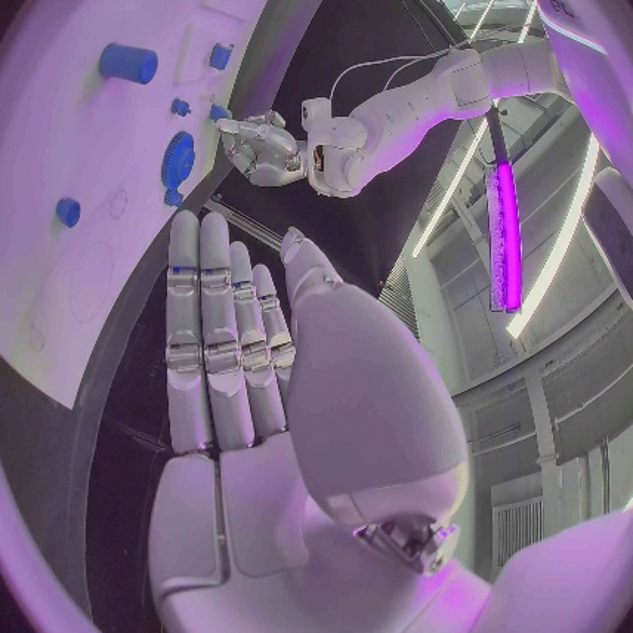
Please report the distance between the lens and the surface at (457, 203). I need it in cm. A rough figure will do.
Approximately 214 centimetres
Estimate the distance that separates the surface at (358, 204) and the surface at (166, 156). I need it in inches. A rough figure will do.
Approximately 41 inches
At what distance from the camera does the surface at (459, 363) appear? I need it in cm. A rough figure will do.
Approximately 211 centimetres
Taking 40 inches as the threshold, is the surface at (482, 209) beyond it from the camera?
Yes
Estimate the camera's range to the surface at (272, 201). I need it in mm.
Approximately 1008 millimetres
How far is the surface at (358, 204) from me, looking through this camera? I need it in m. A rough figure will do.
Approximately 1.04 metres
